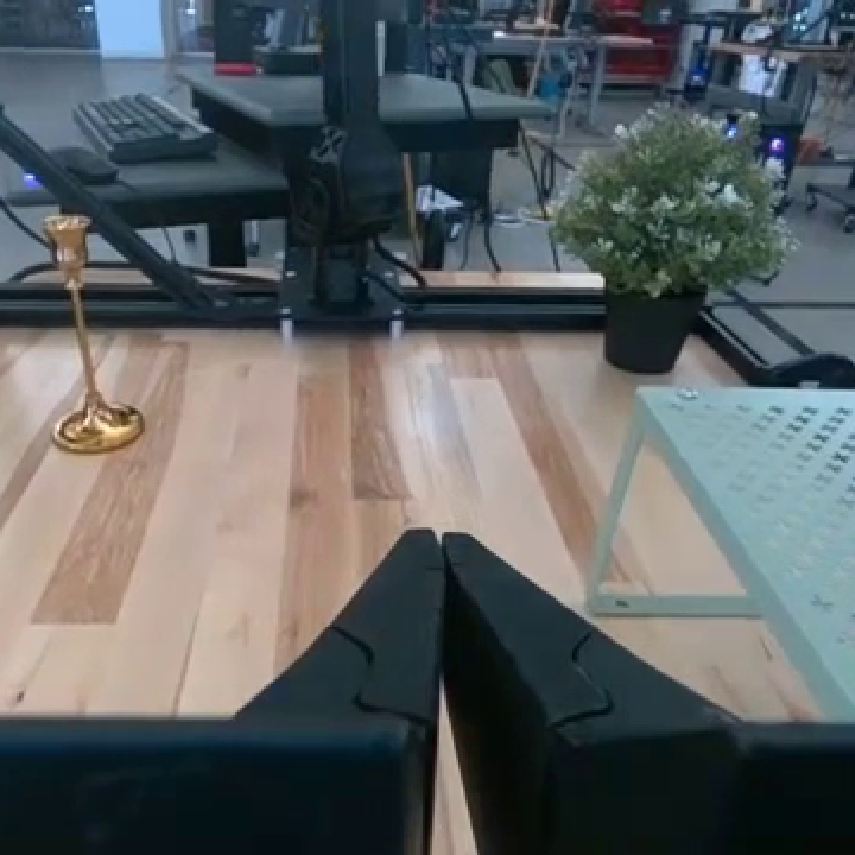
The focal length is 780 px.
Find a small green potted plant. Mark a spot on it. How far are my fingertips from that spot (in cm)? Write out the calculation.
Where the fingertips would meet: pixel (440, 562), depth ≈ 10.9 cm
Small green potted plant: pixel (668, 224), depth ≈ 57.7 cm
Ahead = object depth − fingertip depth = 57.7 − 10.9 = 46.8 cm
Right of the fingertips ≈ 21.6 cm
Down from the fingertips ≈ -17.3 cm
Total distance = √(ahead² + right² + down²) = √(46.8² + 21.6² + (-17.3)²) = 54.4 cm
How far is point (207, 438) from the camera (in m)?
0.57
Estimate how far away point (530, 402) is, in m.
0.63
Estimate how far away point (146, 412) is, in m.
0.60
